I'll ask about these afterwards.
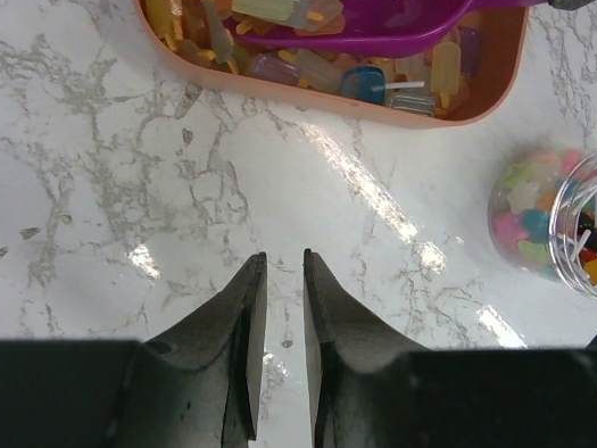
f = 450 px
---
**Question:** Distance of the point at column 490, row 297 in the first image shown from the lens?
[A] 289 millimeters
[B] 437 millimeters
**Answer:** A

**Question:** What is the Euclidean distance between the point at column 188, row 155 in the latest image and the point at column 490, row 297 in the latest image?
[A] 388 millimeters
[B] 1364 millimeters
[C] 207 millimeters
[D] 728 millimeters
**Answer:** C

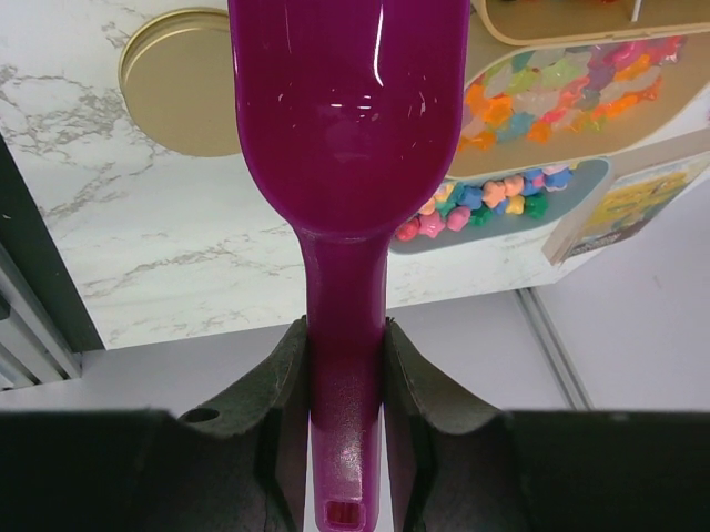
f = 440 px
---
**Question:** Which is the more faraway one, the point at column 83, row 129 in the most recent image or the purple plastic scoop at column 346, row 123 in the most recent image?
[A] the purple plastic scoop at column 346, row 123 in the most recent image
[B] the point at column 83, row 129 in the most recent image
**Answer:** B

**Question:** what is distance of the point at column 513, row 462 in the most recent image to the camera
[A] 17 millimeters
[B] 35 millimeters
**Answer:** B

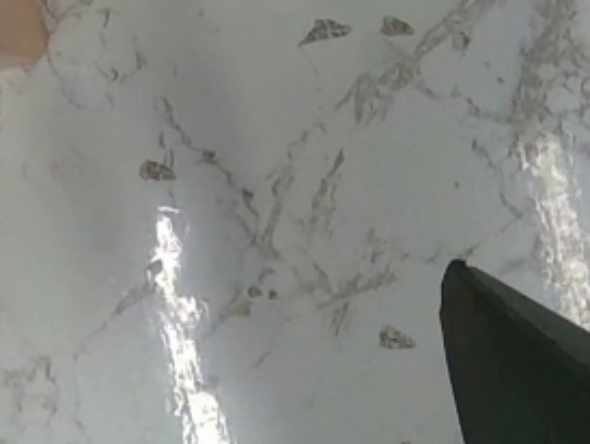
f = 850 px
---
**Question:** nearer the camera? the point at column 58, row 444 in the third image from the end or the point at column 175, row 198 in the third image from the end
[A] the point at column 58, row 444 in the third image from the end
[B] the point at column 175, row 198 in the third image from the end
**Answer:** A

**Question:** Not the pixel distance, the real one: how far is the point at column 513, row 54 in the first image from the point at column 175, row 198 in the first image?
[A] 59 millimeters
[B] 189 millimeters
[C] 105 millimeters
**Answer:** B

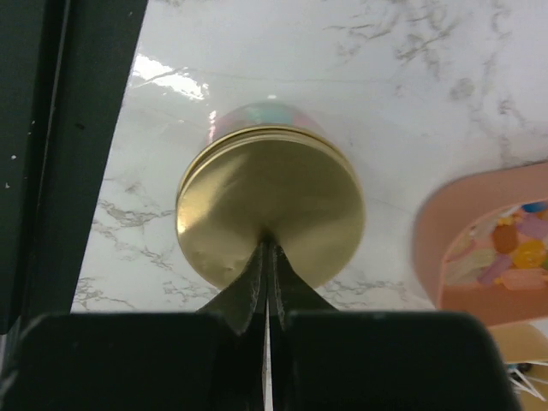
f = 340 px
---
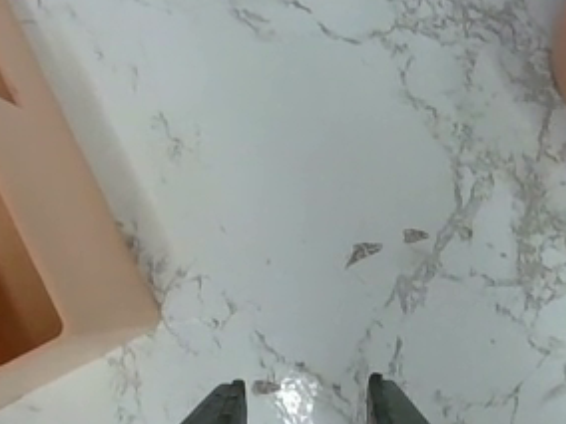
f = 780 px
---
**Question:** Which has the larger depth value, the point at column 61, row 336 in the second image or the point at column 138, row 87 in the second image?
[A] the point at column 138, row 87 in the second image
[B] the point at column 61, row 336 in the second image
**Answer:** B

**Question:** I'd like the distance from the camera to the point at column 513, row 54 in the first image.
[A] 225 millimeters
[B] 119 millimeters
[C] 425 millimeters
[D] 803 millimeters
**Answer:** A

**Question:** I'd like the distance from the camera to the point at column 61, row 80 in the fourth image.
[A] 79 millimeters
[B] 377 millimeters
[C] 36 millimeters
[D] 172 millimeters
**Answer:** D

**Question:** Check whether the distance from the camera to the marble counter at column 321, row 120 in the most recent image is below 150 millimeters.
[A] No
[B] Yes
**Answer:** A

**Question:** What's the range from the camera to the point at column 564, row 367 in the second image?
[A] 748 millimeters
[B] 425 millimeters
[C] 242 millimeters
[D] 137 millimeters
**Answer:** A

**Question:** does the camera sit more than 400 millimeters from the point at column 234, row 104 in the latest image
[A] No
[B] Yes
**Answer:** A

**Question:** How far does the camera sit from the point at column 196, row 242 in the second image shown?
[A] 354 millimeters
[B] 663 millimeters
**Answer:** A

